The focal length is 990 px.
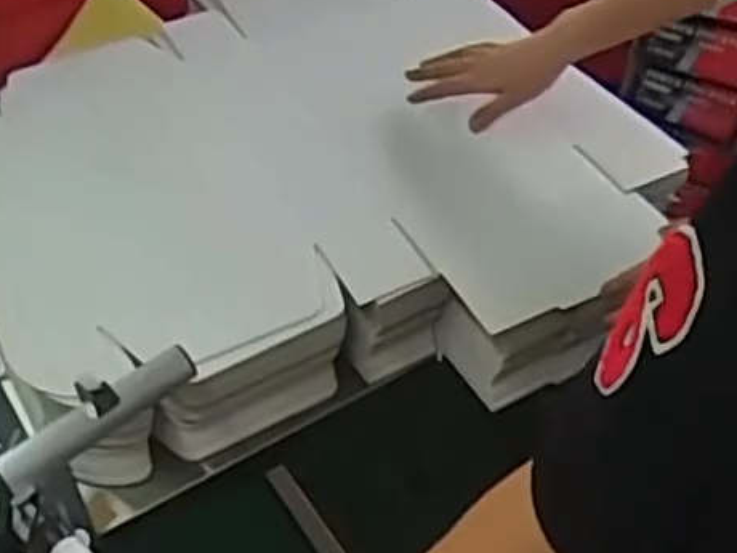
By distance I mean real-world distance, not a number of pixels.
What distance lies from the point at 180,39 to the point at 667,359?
87.9 centimetres

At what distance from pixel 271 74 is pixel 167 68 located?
0.11 metres

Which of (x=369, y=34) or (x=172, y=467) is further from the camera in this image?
(x=369, y=34)

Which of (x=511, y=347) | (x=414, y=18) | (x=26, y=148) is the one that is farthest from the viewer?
(x=414, y=18)

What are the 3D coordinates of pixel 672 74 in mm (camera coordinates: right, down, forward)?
(488, -323, 1617)

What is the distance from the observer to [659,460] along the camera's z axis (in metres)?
0.30

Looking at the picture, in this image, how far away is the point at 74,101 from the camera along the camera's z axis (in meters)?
1.03

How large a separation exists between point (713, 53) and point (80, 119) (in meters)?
0.99

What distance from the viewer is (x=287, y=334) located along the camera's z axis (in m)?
0.80

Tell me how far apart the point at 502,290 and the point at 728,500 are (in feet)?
2.27

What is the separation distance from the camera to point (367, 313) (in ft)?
2.71

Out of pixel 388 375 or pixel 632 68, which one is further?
pixel 632 68

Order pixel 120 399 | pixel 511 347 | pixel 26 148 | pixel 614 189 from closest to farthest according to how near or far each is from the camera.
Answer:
pixel 120 399
pixel 511 347
pixel 614 189
pixel 26 148

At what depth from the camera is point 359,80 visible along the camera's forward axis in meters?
1.09

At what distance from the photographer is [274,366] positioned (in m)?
0.81

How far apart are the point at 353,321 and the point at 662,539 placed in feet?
1.75

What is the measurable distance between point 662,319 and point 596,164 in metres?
0.63

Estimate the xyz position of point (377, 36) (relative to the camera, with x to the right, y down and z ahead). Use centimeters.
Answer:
(1.0, -26.9, 112.0)

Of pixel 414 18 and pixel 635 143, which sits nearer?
pixel 635 143

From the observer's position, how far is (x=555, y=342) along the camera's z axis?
84.1cm

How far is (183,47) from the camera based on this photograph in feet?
3.50

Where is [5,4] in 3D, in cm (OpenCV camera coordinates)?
(-49.3, -36.9, 134.2)

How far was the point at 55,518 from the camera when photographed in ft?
2.20
